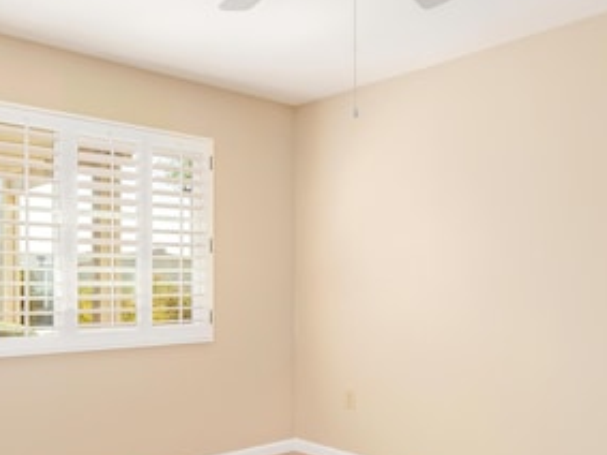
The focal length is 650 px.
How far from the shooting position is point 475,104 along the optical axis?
3679 mm

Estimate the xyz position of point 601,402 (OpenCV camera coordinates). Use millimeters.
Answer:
(1395, 829, 3073)

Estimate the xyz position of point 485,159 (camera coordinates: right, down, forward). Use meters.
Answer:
(0.97, -0.35, 3.60)

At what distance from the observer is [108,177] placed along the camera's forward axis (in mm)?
3654

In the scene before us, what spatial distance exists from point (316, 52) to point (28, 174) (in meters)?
1.65

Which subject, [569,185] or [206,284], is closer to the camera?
[569,185]

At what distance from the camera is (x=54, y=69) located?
11.5ft

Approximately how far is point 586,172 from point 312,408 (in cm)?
232

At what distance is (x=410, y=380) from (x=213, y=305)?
131cm

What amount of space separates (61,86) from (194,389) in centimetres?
192

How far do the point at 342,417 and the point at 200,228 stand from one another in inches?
60.7

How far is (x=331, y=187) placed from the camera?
443cm

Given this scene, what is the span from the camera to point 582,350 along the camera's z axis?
10.4 feet

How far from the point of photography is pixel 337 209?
4373 millimetres

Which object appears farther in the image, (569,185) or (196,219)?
(196,219)

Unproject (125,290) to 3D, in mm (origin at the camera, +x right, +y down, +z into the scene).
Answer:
(-1030, 371, 3697)

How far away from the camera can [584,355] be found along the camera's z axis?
3149 mm

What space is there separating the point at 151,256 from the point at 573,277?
229 cm

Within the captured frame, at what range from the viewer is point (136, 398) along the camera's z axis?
3685mm

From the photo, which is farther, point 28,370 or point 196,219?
point 196,219

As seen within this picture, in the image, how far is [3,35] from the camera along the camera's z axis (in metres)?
3.32
